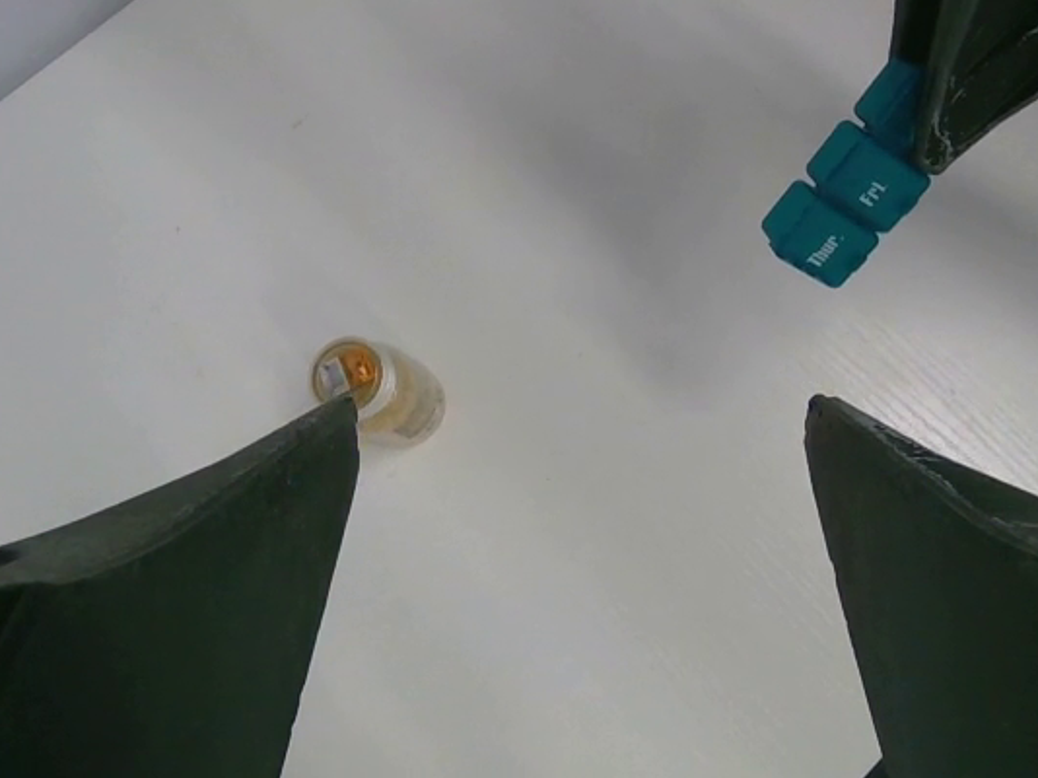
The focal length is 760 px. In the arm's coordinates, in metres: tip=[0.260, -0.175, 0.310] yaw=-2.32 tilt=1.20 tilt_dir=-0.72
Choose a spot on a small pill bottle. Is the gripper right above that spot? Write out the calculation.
Small pill bottle: at (401, 405)
Spot straight below the gripper: (635, 518)
Offset right in the image ≈ -0.118 m
Offset up in the image ≈ 0.054 m
Image right, in the arm's axes = (cos(yaw), sin(yaw)) = (cos(-2.32), sin(-2.32)) = (-0.681, -0.732)
Image up, in the arm's axes = (-sin(yaw), cos(yaw)) = (0.732, -0.681)
Move = offset right × image right + offset up × image up = -0.118 × (-0.681, -0.732) + 0.054 × (0.732, -0.681) = (0.120, 0.050) m
Target = tip + move = (0.260, -0.175) + (0.120, 0.050) = (0.380, -0.125) m
Length of the move = √(0.120² + 0.050²) = 0.130 m
Lined up (within 0.02 m)? 0.130 ≥ 0.02, so no
